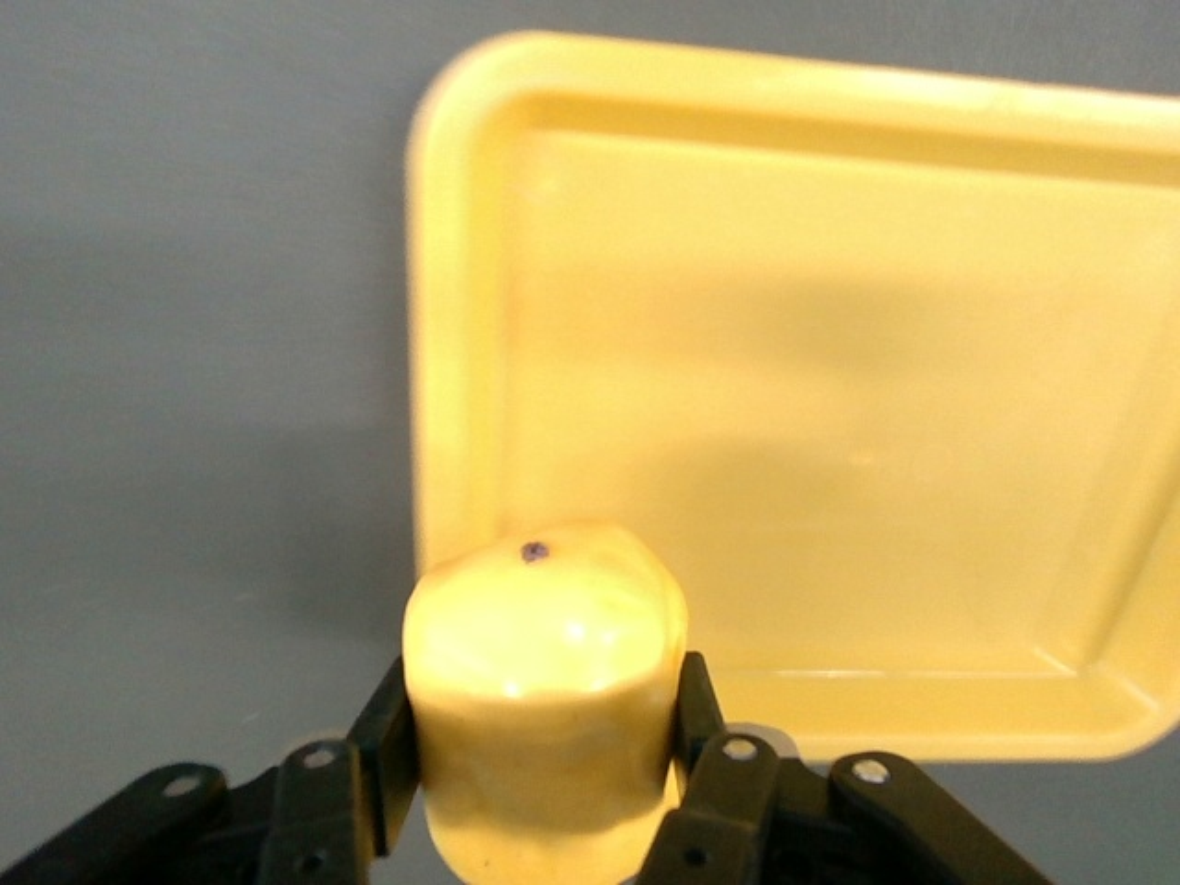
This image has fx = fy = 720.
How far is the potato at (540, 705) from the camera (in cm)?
13.8
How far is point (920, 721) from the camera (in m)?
0.317
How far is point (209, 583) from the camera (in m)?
0.287
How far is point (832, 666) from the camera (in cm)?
32.6
